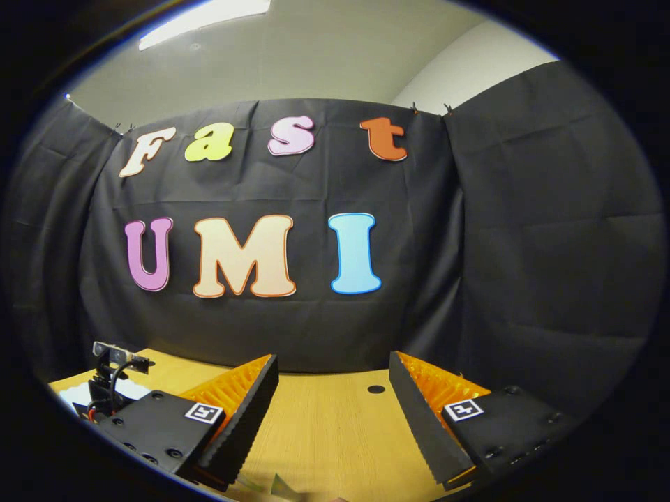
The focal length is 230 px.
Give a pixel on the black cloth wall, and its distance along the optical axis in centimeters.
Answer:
(516, 244), 60.4 centimeters

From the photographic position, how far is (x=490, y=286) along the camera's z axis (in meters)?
0.710

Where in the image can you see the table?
(321,432)

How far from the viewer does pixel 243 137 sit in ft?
2.549

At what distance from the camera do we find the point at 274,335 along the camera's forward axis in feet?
2.311

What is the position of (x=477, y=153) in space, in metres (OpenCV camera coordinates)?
(0.631, -0.499, 0.759)

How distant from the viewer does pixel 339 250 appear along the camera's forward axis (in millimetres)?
779

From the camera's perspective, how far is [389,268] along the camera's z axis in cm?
78.9

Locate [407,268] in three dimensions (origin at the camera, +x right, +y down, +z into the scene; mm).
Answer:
(268, 71, 794)

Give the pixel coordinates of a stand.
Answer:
(110, 369)

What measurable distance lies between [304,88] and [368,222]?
81.22 inches

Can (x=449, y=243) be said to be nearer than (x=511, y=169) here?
No

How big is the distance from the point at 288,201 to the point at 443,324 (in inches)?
33.68

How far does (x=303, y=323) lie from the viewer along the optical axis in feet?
2.376

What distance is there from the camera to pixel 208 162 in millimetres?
743

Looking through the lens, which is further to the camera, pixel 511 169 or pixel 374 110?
pixel 374 110

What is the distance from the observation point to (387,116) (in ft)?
2.908

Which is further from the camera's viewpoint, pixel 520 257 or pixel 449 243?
pixel 449 243

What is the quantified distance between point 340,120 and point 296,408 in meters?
1.245

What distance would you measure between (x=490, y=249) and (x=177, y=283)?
47.20 inches
